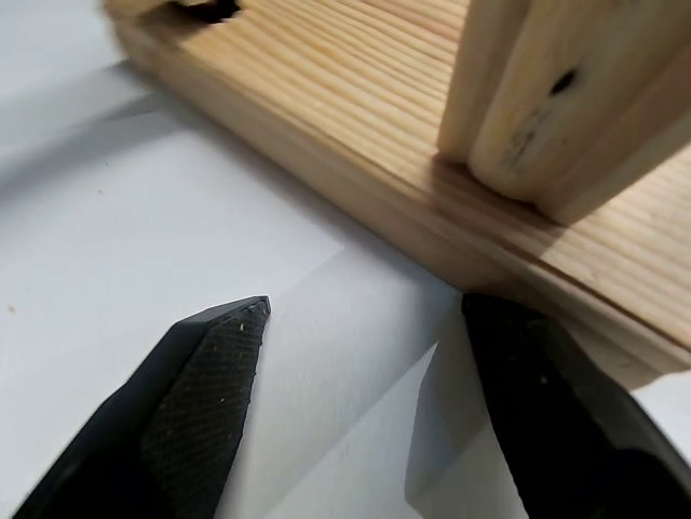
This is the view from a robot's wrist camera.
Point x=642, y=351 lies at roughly 2.9 inches from the camera.
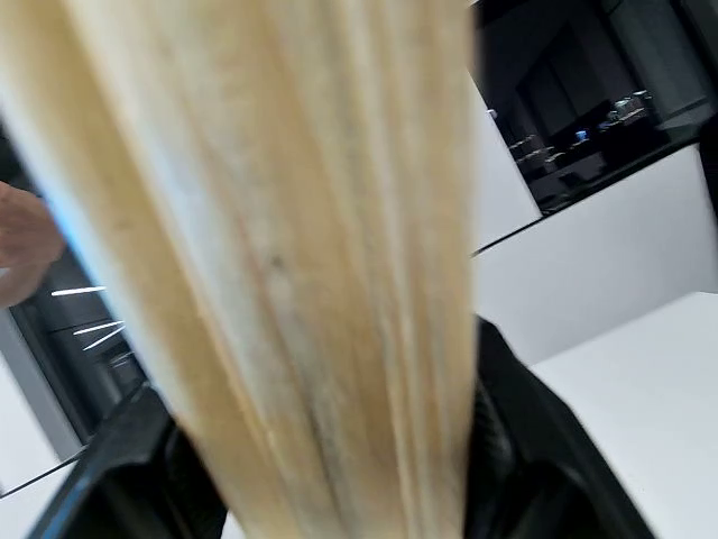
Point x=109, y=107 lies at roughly 1.8 inches from the camera.
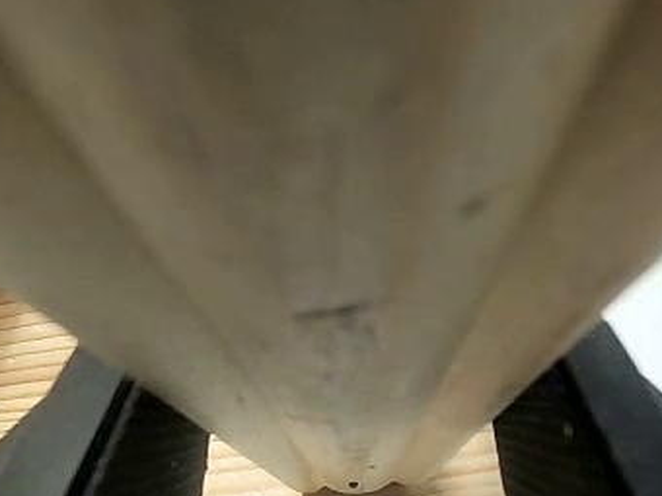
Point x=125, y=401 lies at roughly 2.5 inches from the camera.
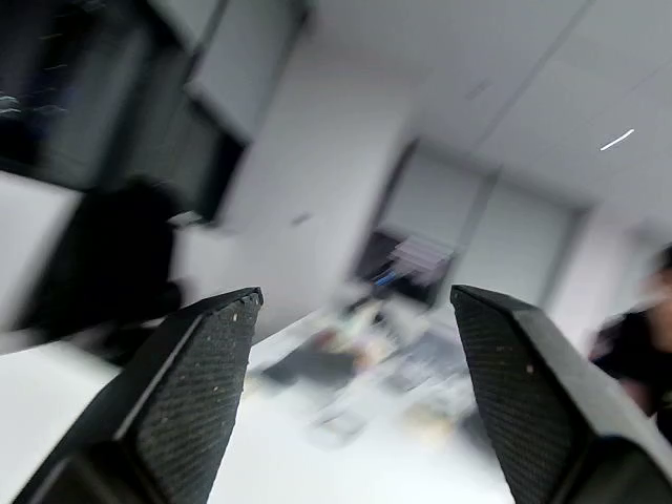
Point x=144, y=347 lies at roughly 2.5 inches from the camera.
